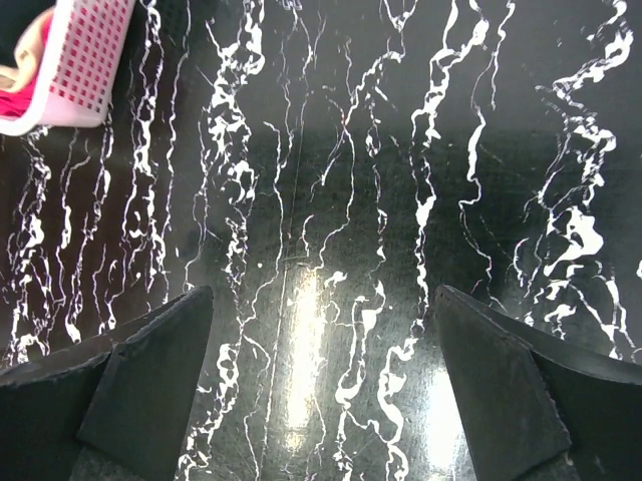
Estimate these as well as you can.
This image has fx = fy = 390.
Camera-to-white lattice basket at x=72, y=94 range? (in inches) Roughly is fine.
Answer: 16 in
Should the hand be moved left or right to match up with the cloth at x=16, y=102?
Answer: Left
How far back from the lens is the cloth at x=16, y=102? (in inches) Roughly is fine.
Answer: 16 in
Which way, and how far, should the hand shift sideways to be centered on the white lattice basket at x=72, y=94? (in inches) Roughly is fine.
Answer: 10 in to the left
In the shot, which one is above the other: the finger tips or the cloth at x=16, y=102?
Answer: The cloth at x=16, y=102
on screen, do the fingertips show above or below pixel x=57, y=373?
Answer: Above
